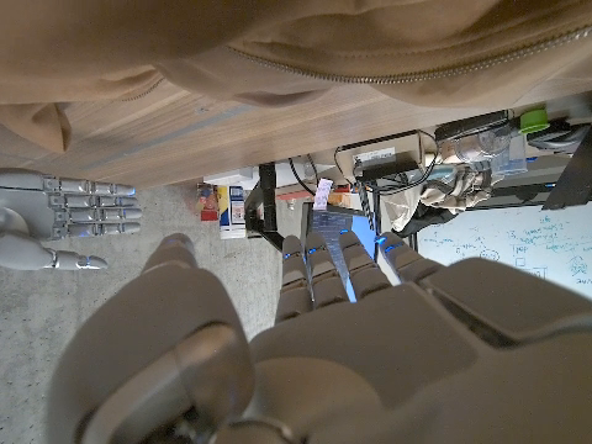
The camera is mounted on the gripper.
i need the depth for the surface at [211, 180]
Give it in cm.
80.9
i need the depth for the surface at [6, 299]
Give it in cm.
62.5
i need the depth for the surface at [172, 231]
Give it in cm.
109.9
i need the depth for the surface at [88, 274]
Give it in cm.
80.1
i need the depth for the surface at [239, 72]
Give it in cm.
17.1
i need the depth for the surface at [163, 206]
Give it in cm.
106.3
